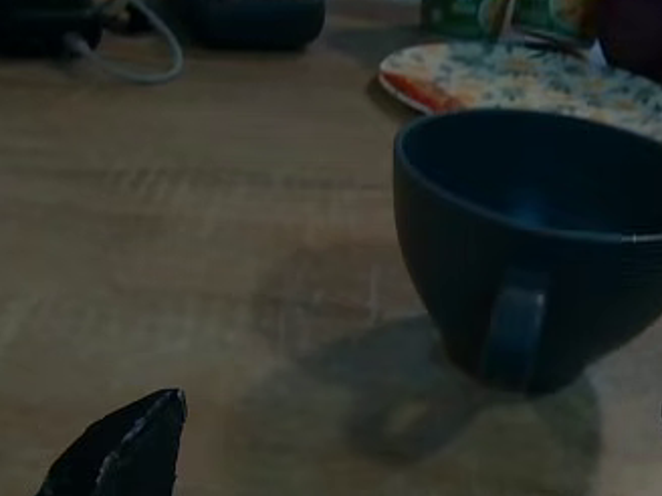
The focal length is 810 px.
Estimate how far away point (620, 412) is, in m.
0.257
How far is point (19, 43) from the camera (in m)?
0.497
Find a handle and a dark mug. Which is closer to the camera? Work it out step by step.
Handle: at (509, 355), depth: about 19.6 cm
Dark mug: at (554, 194), depth: about 28.6 cm
Comparison: 19.6 < 28.6
Closer to the camera: handle
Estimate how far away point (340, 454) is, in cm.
23.1
